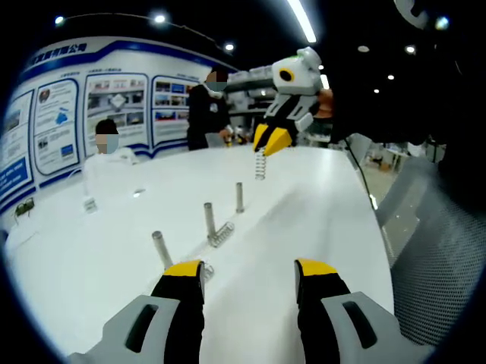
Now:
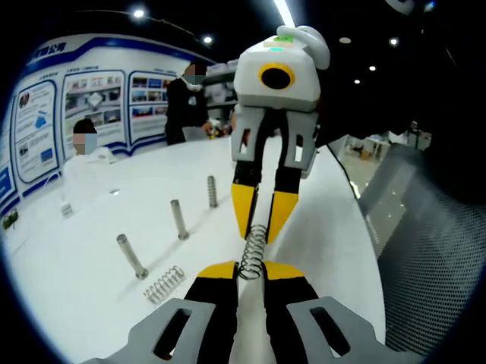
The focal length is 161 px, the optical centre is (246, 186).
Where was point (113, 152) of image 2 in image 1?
[135, 153]
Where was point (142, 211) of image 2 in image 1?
[169, 212]
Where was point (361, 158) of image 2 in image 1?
[380, 170]
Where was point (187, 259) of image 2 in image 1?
[216, 258]
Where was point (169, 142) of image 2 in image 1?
[191, 148]
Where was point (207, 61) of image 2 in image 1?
[229, 68]
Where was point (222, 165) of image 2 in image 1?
[247, 172]
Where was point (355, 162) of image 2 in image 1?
[374, 174]
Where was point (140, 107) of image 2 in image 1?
[163, 111]
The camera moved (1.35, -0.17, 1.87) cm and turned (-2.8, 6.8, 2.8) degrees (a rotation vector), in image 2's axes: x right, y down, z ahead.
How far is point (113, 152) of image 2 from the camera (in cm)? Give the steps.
In image 1: (135, 153)
Lens distortion: too large to triangulate
Depth ≈ 150.4 cm
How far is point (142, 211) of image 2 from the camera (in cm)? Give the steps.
In image 1: (169, 212)
Lens distortion: too large to triangulate
Depth ≈ 26.4 cm
